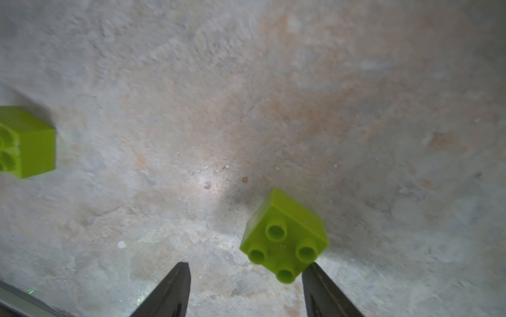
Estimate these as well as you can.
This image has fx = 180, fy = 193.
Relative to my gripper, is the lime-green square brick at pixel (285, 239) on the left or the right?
Right
